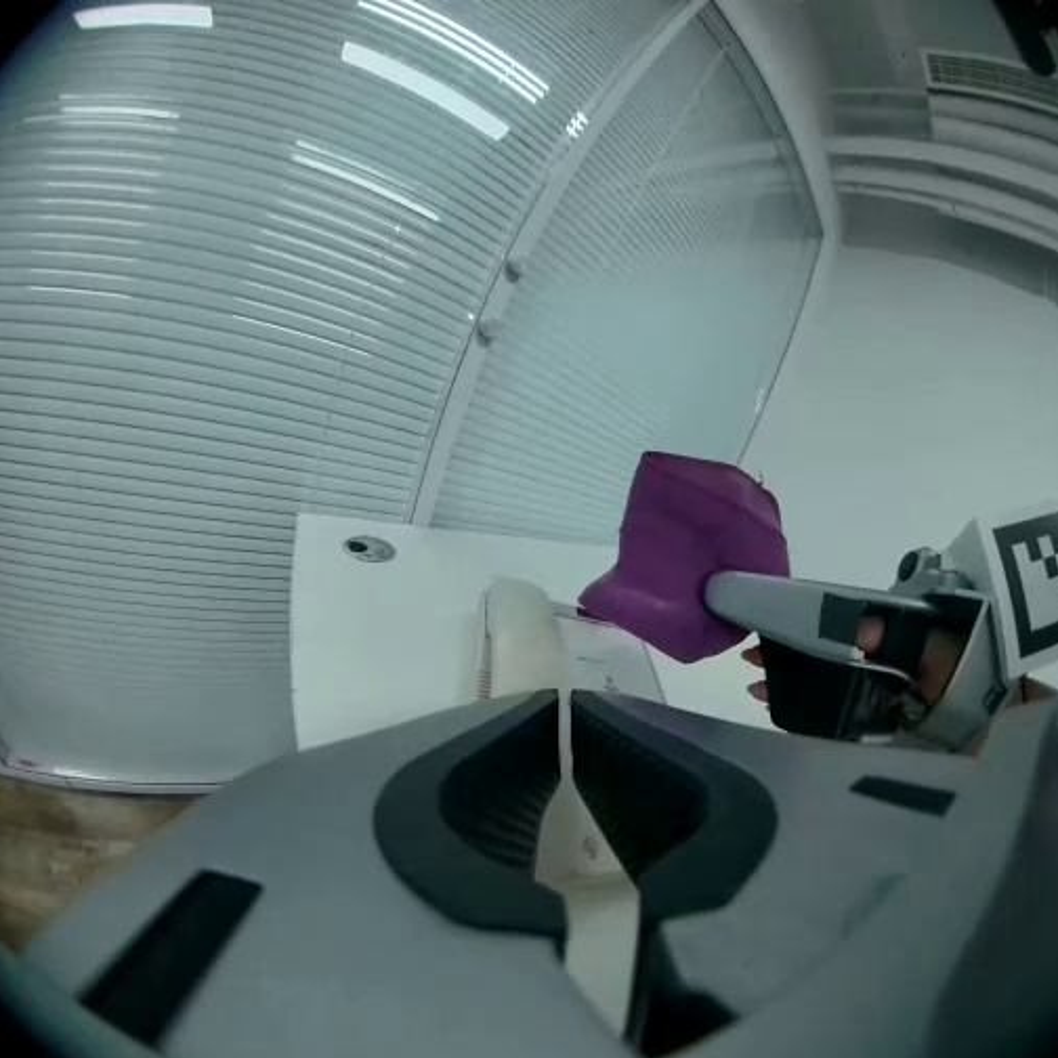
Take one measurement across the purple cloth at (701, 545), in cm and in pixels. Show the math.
Actual size ≈ 10.8 cm
Opposite edges: (657, 646), (736, 467)
Apparent size = √((736 − 657)² + (646 − 467)²) = 196 px
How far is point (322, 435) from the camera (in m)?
0.356
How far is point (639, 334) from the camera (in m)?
0.597
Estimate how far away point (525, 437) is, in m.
0.566
